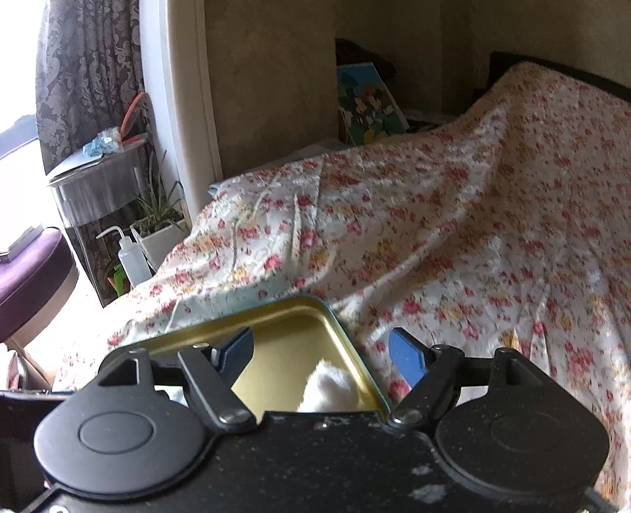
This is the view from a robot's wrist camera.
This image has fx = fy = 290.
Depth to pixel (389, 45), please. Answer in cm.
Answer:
The camera is 97.4 cm from pixel (389, 45).
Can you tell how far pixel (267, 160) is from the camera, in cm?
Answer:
It's roughly 60.8 cm from the lens.
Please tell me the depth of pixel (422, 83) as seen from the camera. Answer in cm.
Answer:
About 99.2 cm from the camera.
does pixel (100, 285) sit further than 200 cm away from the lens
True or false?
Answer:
false
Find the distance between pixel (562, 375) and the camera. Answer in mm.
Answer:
I'd estimate 246 mm.
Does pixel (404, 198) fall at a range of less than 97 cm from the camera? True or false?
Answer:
true
